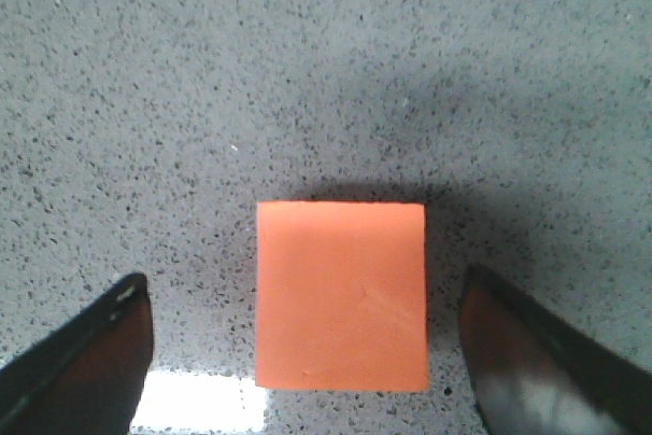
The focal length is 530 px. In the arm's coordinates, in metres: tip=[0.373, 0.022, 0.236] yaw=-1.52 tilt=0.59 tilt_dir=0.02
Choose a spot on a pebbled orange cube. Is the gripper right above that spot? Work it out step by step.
Pebbled orange cube: at (340, 326)
Spot straight below the gripper: (313, 302)
Offset right in the picture ≈ 0.009 m
Offset up in the picture ≈ -0.007 m
Picture right, in the arm's axes = (cos(yaw), sin(yaw)) = (cos(-1.52), sin(-1.52)) = (0.051, -0.999)
Picture up, in the arm's axes = (-sin(yaw), cos(yaw)) = (0.999, 0.051)
Move = offset right × picture right + offset up × picture up = 0.009 × (0.051, -0.999) + (-0.007) × (0.999, 0.051) = (-0.007, -0.009) m
Target = tip + move = (0.373, 0.022) + (-0.007, -0.009) = (0.366, 0.013) m
Distance to move = √((-0.007)² + (-0.009)²) = 0.011 m
Lined up (within 0.02 m)? 0.011 < 0.02, so yes
